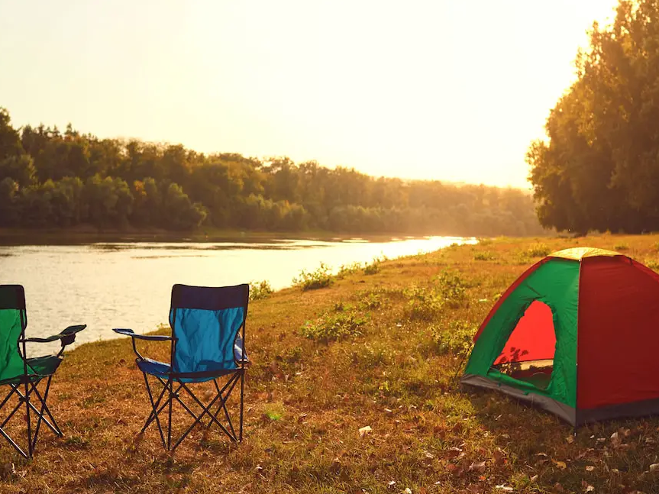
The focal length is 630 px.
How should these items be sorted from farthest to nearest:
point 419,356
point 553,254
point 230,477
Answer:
point 419,356 → point 553,254 → point 230,477

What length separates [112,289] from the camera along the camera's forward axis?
25739 mm

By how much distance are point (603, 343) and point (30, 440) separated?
6.14m

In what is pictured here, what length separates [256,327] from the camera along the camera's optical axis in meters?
13.6

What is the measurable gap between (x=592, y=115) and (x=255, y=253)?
29.4 meters

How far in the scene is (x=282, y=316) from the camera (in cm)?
1494

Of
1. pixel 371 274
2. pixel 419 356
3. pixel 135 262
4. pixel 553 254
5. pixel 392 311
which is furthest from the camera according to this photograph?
pixel 135 262

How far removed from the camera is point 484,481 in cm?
561

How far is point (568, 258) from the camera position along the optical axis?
7.73 metres

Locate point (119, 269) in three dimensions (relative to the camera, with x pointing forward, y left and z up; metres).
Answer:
(34.87, 11.59, -1.23)

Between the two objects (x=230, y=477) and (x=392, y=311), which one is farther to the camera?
(x=392, y=311)

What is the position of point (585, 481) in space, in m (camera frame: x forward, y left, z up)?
(5.47, -2.24, -2.05)

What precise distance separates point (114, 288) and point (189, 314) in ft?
70.0

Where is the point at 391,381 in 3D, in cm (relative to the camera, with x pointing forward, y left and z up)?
(879, -87, -188)

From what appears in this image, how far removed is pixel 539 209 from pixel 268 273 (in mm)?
24606

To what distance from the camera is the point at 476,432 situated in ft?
22.3

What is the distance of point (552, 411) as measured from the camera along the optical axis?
7.10 m

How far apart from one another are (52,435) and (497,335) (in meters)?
5.48

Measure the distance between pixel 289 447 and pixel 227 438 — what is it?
2.66ft

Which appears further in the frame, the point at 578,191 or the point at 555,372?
the point at 578,191

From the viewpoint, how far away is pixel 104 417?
24.9ft

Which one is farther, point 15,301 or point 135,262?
point 135,262

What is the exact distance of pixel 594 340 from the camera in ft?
23.2
